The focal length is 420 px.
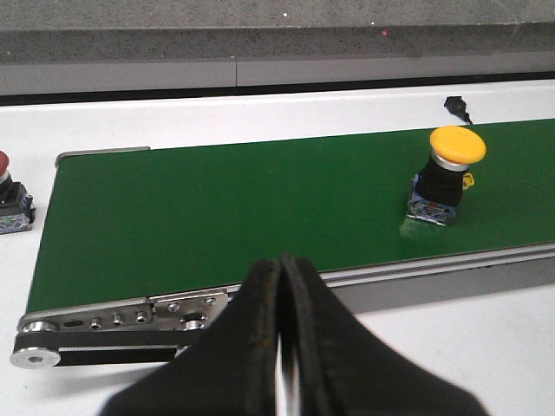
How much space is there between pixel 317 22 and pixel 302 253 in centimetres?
33.1

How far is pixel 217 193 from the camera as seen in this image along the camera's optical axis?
1.168 ft

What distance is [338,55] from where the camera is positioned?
560 millimetres

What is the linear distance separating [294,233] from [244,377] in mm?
270

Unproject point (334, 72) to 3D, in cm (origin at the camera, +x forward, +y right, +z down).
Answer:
(58.9, 7.7, -16.1)

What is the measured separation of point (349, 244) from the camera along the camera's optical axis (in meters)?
0.327

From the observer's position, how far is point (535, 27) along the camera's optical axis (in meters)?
0.577

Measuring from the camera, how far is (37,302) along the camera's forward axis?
0.911ft

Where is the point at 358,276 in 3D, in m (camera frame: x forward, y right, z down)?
(0.316, 0.060, 0.065)

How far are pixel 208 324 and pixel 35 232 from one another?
0.683 feet

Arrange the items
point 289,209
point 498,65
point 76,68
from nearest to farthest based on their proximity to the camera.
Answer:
point 289,209
point 76,68
point 498,65

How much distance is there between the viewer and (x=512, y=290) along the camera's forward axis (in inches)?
15.22

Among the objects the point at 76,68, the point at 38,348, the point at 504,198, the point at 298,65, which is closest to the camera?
the point at 38,348

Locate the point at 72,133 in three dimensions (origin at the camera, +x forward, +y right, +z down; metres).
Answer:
(0.498, -0.239, -0.064)

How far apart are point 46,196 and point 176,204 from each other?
17.5 centimetres

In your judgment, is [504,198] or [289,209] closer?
[289,209]

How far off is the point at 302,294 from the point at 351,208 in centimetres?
26.5

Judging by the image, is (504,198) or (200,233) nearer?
(200,233)

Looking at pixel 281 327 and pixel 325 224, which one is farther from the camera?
pixel 325 224

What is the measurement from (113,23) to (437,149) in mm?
386

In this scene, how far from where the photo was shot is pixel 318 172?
38.2 cm

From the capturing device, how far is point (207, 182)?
365 millimetres

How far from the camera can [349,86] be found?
0.611m
